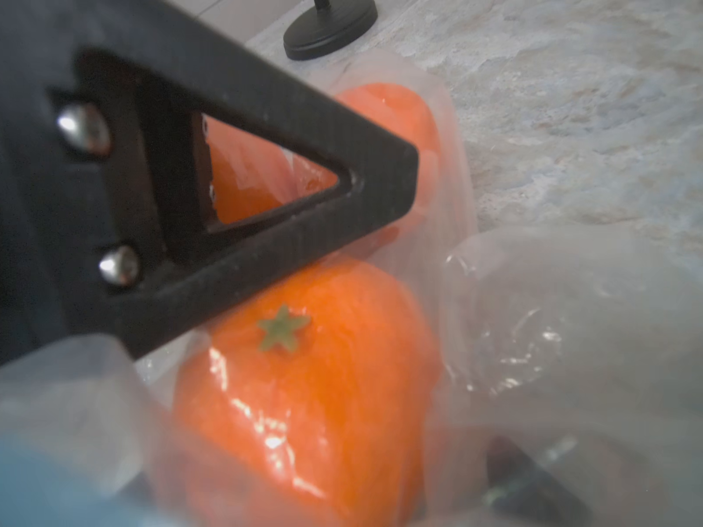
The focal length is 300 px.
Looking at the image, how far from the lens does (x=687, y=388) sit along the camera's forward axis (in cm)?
9.9

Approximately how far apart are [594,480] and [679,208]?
116mm

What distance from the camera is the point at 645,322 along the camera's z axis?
0.114m

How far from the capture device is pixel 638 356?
0.354 ft

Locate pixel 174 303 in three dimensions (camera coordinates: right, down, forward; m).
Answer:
(-0.037, 0.008, 0.060)

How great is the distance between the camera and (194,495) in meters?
0.084

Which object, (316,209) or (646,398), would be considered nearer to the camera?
(316,209)

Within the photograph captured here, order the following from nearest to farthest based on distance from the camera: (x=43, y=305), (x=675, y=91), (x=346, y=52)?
1. (x=43, y=305)
2. (x=675, y=91)
3. (x=346, y=52)

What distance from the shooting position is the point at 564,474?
95 mm

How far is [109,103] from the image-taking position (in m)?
0.050

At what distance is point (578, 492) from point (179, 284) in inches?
5.03

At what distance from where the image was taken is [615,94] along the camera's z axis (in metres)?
0.185

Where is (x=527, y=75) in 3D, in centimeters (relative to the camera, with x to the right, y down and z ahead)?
(12.4, -12.4, 22.1)

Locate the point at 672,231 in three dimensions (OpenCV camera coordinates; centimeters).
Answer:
(13.5, -1.2, 13.0)

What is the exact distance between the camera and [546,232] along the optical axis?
0.146m

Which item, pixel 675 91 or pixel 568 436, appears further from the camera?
pixel 675 91

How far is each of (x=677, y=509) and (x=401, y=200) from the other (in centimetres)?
11.4

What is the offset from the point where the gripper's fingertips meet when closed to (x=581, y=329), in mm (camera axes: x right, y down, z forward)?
(92, -31, 25)

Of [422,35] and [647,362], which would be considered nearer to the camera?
[647,362]

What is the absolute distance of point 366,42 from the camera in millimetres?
342

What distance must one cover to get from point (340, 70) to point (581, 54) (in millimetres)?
205

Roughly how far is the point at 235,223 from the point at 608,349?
0.137m

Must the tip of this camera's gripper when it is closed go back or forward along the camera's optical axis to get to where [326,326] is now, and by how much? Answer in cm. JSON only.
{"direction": "back", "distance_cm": 2.2}

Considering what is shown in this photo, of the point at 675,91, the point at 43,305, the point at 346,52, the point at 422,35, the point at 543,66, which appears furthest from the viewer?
the point at 346,52

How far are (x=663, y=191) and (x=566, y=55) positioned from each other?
0.429ft

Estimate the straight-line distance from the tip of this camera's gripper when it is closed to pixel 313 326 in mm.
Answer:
47

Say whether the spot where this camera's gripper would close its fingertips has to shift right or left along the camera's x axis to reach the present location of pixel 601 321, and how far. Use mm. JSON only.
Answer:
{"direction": "right", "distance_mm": 100}
